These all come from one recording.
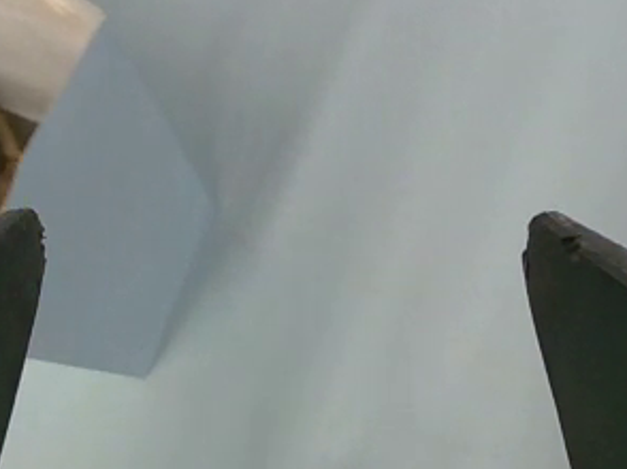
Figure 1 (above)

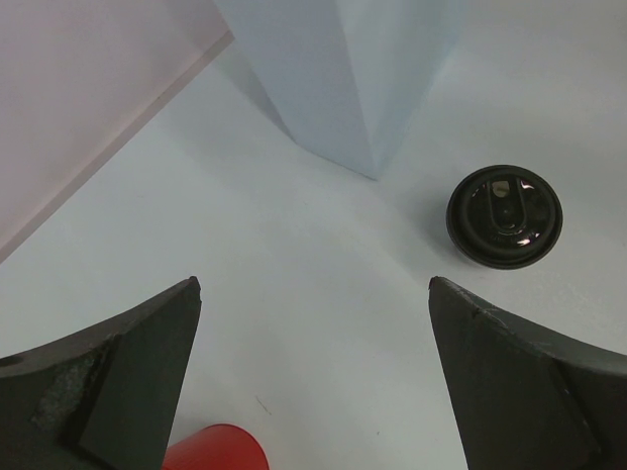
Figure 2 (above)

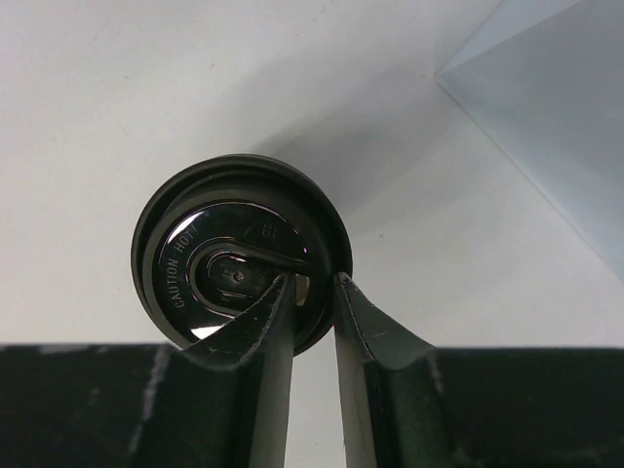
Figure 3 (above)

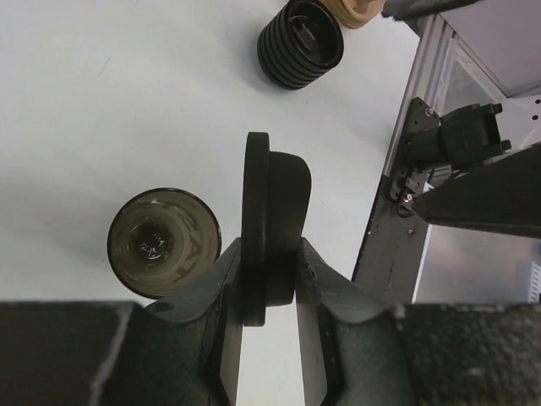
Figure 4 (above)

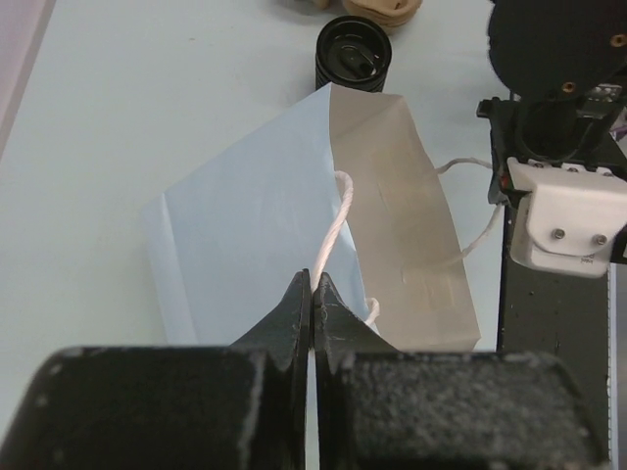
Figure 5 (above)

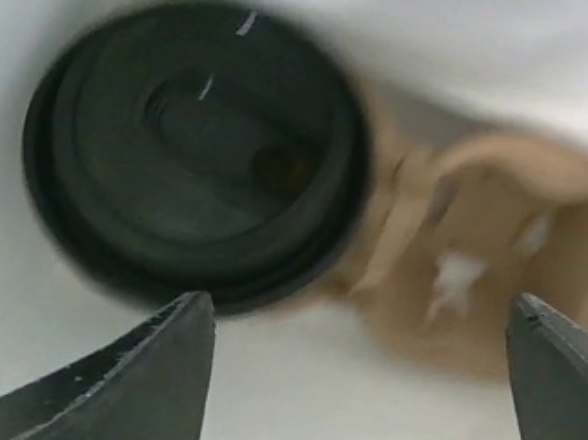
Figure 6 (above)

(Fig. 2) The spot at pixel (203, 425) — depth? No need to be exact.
434mm.
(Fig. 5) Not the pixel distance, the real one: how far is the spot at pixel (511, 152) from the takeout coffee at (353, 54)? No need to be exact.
305mm.
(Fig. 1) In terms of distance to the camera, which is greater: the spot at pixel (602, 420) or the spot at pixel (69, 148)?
The spot at pixel (69, 148).
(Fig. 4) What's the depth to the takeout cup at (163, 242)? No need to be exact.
340mm.
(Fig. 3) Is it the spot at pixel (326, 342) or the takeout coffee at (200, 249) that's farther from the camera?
The spot at pixel (326, 342).
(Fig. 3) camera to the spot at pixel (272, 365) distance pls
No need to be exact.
76mm.
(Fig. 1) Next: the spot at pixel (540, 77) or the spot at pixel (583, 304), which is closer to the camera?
The spot at pixel (583, 304).
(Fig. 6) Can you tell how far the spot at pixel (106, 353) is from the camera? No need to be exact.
111mm.
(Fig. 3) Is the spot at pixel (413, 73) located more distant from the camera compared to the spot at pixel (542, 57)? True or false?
True.
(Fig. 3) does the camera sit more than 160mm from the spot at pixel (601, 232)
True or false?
True.
